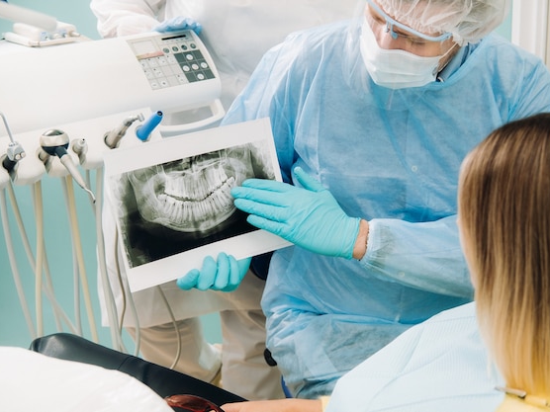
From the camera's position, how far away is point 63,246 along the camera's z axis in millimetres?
2368

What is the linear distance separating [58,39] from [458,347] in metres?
1.04

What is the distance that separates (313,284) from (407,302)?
0.20 meters

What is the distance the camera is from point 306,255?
144 cm

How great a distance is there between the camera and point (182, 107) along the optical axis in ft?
5.13

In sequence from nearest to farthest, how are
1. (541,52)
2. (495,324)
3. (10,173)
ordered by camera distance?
1. (495,324)
2. (10,173)
3. (541,52)

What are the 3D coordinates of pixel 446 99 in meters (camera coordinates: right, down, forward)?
(0.34, -0.21, 1.34)

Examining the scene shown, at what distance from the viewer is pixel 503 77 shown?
133 centimetres

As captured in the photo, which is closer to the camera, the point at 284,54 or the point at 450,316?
the point at 450,316

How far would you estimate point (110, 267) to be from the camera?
5.75 feet

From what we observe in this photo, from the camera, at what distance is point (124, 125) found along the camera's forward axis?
1358 mm

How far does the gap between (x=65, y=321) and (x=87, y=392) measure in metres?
0.96

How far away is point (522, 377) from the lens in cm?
81

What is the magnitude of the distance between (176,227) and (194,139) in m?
0.17

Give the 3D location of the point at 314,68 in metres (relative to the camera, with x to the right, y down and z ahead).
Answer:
(0.08, -0.27, 1.37)

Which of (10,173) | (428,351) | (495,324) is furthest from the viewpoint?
(10,173)

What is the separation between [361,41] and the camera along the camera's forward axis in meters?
1.30

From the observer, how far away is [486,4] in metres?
1.19

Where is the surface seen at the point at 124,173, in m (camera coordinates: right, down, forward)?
(-0.27, -0.06, 1.26)

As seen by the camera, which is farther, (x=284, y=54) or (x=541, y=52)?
(x=541, y=52)

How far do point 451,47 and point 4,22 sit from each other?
1.46 metres

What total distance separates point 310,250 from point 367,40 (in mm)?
412

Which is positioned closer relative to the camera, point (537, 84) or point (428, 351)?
point (428, 351)
